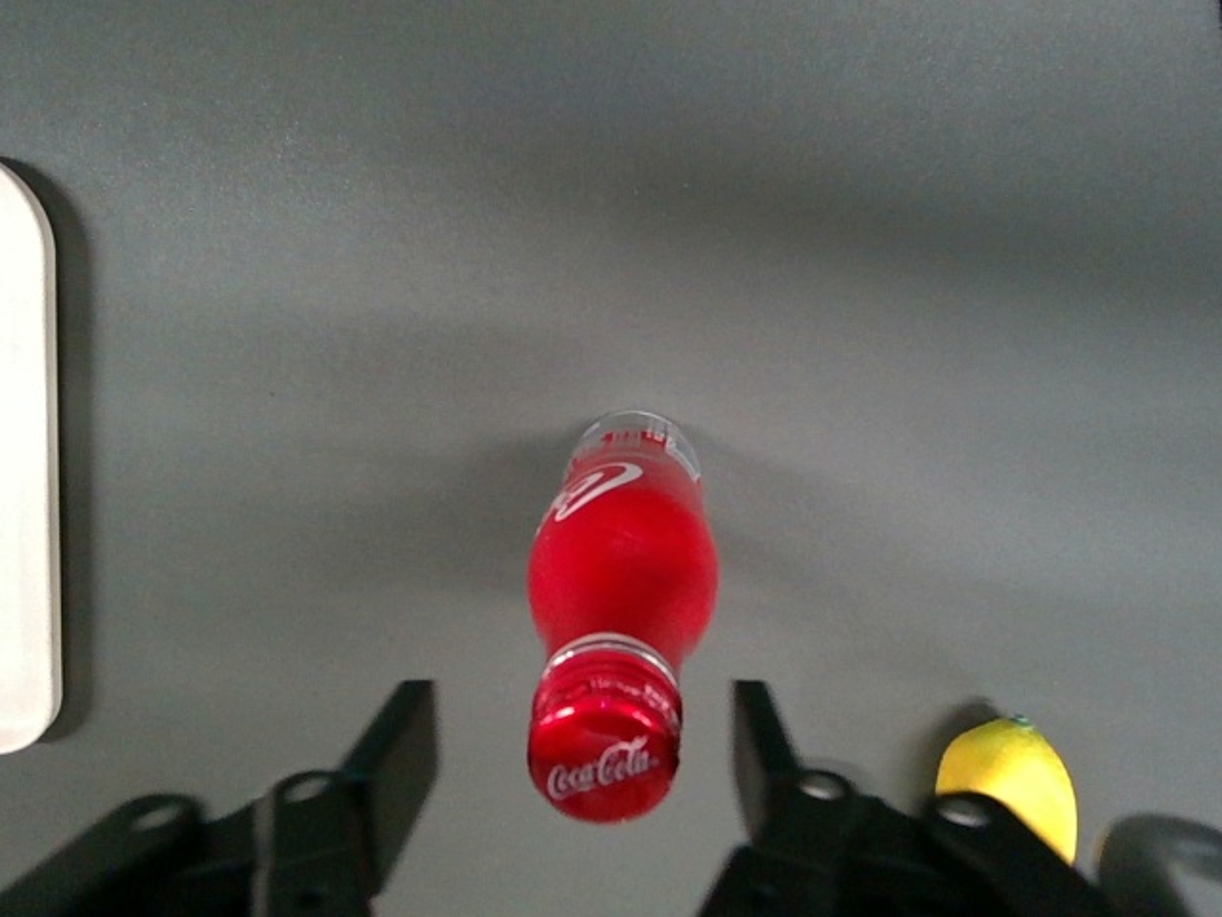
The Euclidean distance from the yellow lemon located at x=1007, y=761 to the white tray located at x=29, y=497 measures 0.417 m.
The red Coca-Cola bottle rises 0.184 m from the table.
